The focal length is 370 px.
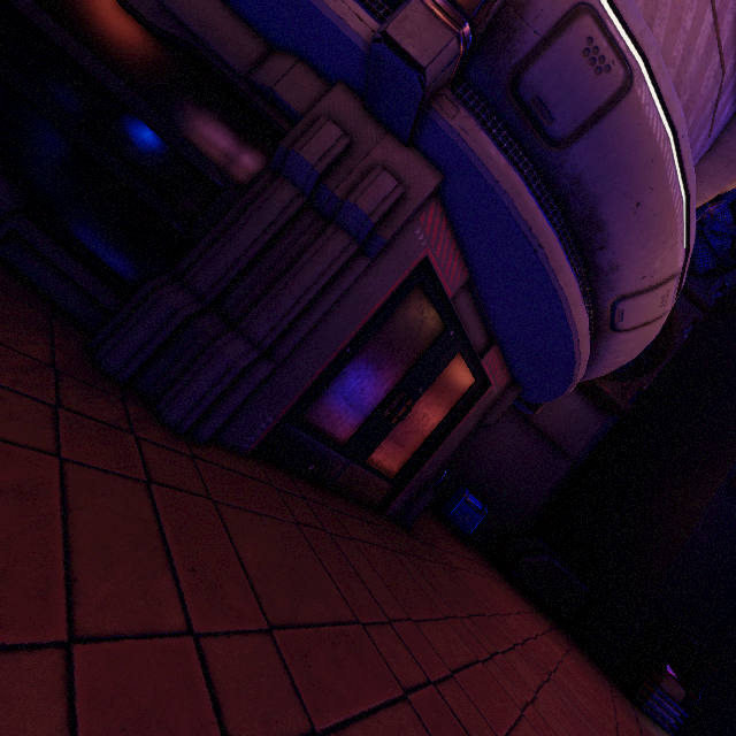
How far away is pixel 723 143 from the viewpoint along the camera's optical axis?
561 centimetres

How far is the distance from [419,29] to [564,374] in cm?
373

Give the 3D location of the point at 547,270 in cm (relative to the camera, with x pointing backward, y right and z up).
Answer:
(-315, 154, 83)

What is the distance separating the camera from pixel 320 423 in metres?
3.97

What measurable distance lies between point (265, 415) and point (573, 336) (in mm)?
3105

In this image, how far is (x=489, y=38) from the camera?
2.54 metres

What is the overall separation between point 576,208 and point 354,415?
2913 mm

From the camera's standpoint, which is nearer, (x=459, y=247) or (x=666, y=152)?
(x=666, y=152)

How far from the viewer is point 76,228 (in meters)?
3.28

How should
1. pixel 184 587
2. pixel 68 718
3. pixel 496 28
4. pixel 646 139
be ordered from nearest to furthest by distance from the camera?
pixel 68 718
pixel 184 587
pixel 496 28
pixel 646 139

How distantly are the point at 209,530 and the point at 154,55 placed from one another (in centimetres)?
414

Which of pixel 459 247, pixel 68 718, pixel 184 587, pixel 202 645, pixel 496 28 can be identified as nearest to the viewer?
pixel 68 718

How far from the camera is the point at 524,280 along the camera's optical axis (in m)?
3.47

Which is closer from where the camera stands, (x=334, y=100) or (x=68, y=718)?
(x=68, y=718)

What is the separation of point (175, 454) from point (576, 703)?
5.79 metres

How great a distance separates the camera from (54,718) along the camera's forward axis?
917mm

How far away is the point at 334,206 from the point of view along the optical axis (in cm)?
305

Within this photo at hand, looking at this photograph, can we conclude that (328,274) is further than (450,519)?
No

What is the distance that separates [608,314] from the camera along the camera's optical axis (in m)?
3.85

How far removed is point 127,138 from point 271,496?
3.45 m

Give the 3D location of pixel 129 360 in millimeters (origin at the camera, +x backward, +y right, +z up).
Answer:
(-2721, -1764, 55)

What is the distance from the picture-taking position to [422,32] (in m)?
2.35

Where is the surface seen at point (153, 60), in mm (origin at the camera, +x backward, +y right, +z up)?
(-3371, -1965, 2818)
